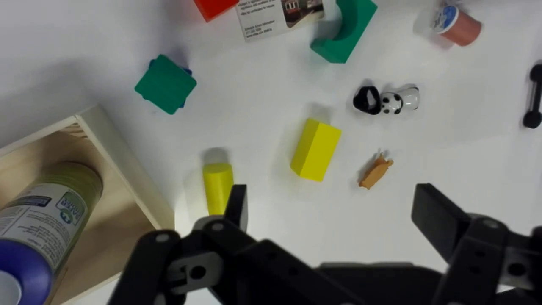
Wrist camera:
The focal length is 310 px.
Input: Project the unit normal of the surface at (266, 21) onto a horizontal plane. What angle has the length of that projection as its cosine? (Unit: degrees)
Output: approximately 88 deg
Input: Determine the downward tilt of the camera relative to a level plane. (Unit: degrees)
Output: approximately 67 deg
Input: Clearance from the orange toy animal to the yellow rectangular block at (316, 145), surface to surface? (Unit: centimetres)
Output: approximately 6.4 cm
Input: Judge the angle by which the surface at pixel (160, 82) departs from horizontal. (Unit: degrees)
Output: approximately 4 deg
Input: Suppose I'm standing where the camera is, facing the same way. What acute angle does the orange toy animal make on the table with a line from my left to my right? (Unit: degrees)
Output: approximately 44 deg
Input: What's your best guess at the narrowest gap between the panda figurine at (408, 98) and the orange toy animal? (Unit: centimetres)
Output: approximately 5.2 cm
